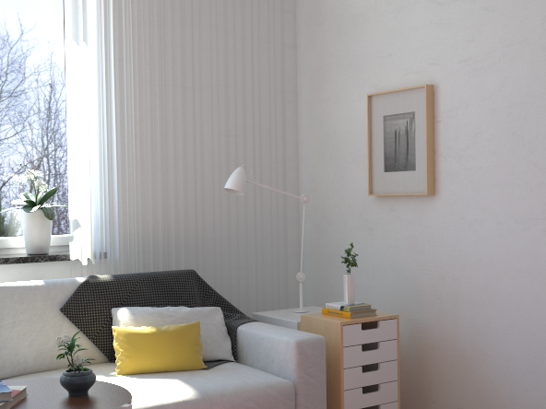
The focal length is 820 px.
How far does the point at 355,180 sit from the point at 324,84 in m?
0.60

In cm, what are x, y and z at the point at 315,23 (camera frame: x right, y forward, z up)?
(24, 464, 102)

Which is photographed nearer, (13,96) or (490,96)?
(490,96)

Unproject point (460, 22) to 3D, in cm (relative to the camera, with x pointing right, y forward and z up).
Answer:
(86, 374, 83)

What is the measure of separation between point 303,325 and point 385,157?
0.96 metres

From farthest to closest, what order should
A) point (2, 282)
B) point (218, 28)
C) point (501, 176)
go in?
1. point (218, 28)
2. point (2, 282)
3. point (501, 176)

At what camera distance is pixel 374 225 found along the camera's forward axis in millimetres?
4254

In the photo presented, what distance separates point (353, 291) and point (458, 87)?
3.47ft

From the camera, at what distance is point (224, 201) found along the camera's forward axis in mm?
4445

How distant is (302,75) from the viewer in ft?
15.6

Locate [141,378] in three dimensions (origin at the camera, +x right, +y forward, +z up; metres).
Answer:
(-0.54, 3.33, -0.71)

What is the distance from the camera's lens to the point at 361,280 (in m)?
4.35

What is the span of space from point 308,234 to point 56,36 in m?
1.75

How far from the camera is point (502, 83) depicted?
354cm

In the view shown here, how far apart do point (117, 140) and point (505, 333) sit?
2.08 meters

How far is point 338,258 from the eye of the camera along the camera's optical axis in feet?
14.8

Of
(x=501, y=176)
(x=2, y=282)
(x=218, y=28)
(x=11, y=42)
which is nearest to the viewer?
(x=501, y=176)

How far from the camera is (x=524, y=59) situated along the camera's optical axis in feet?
11.3

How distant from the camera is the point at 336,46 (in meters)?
4.50

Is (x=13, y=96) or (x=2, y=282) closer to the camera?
(x=2, y=282)

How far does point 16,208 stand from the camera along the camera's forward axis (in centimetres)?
415

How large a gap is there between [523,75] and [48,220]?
2.32 m

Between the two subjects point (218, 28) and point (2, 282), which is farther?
point (218, 28)
